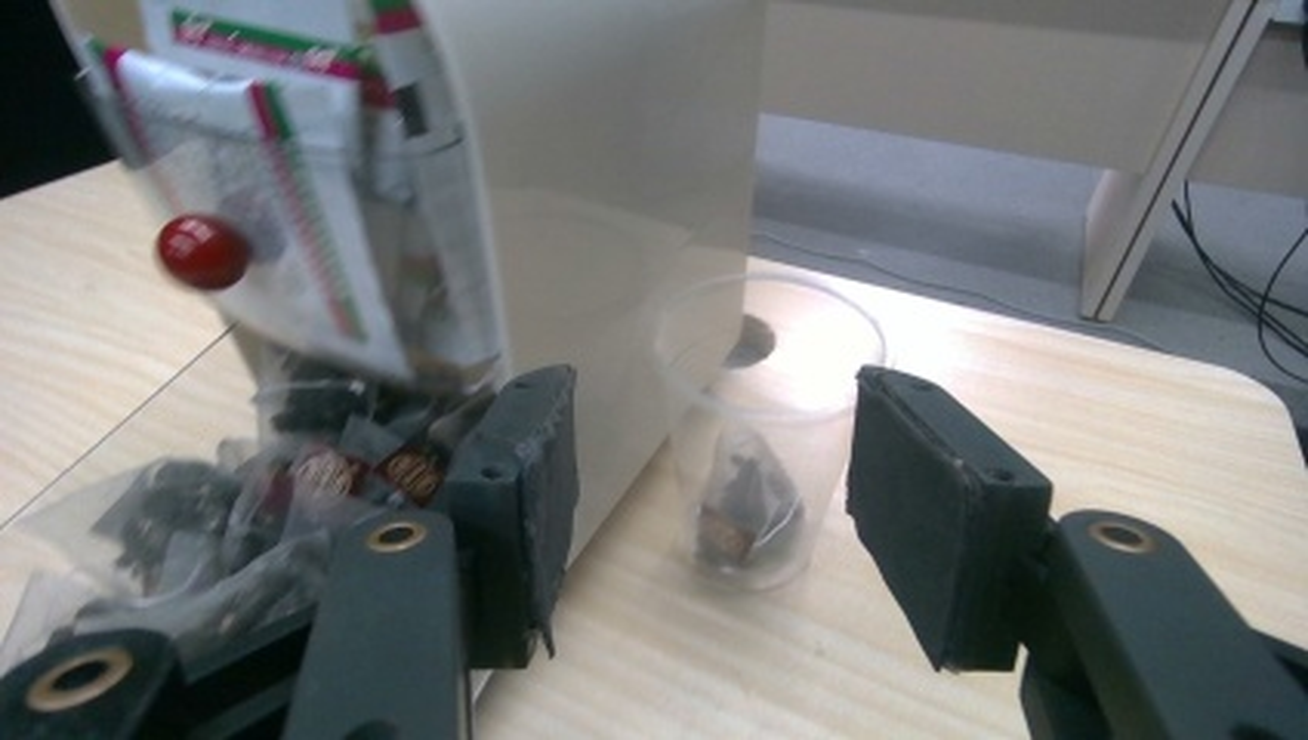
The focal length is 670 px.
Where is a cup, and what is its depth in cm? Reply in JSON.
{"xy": [766, 340], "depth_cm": 22.9}
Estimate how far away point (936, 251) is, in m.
1.592
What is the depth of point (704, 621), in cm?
22.8
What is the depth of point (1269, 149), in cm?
108.4
